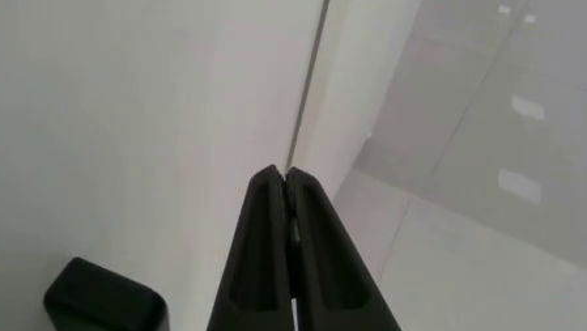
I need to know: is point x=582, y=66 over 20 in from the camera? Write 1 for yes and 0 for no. 1
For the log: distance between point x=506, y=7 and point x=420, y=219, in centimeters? Estimated: 46.3 cm.
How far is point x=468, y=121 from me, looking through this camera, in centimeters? Depth: 96.8 cm.
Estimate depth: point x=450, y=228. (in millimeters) 1002 mm.
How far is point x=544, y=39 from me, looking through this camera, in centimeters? It's roughly 88.3 cm from the lens.
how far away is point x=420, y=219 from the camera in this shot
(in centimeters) It's 101.6 cm away.
